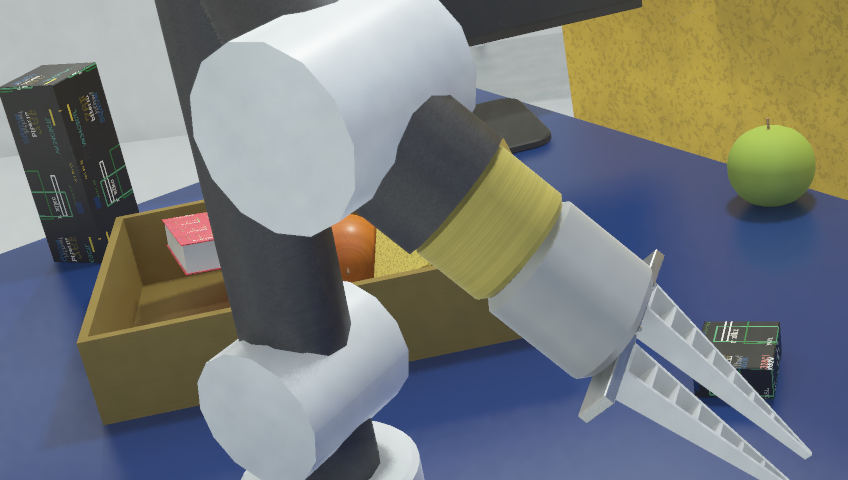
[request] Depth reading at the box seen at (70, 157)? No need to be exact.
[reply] 126 cm
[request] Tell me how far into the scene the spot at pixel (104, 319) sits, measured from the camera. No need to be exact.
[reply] 104 cm
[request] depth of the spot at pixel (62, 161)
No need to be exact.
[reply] 127 cm
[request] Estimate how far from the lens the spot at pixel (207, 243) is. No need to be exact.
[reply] 101 cm
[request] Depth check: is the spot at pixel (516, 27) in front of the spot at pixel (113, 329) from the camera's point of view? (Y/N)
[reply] N
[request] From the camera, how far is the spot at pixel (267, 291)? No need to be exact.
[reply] 73 cm
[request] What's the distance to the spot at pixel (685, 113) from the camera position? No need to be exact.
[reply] 156 cm
